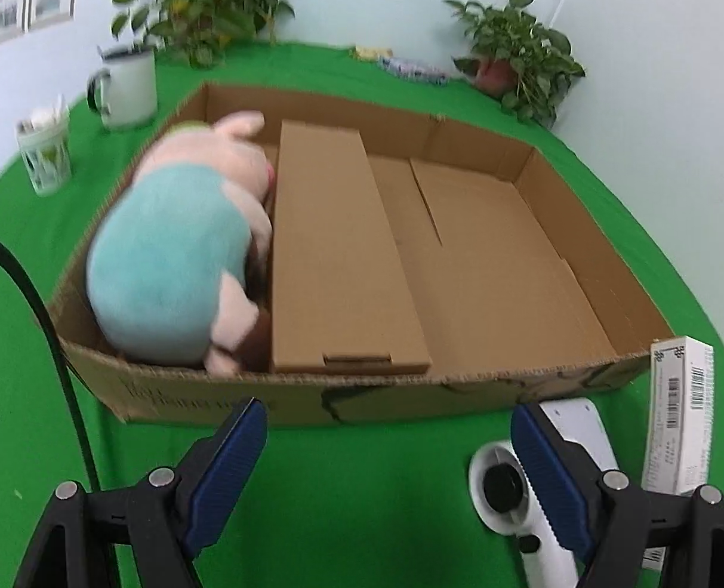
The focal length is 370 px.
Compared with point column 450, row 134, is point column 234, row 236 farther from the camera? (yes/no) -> No
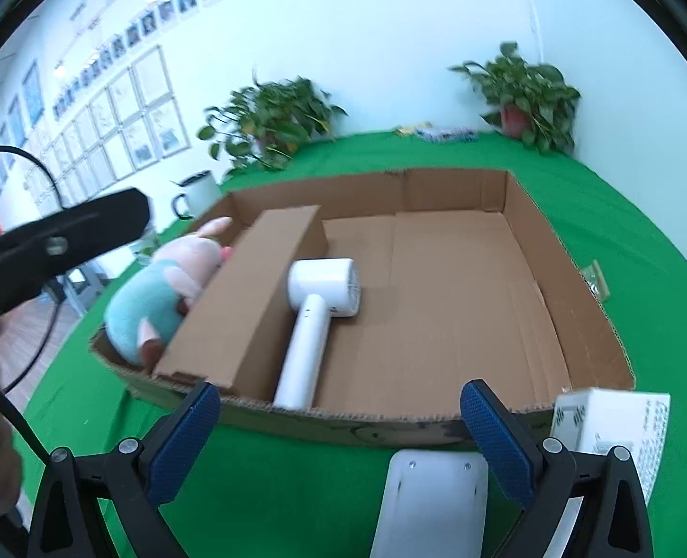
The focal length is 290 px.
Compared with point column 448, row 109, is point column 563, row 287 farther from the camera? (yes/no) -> No
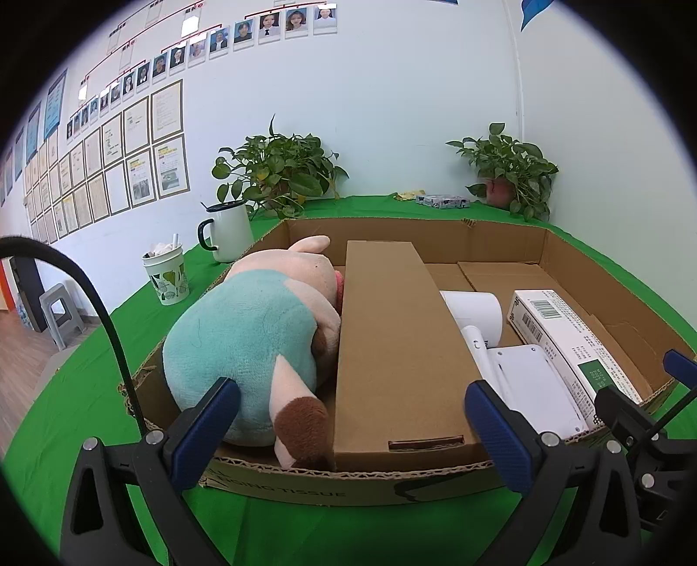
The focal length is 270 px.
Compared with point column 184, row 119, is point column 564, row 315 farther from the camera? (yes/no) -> No
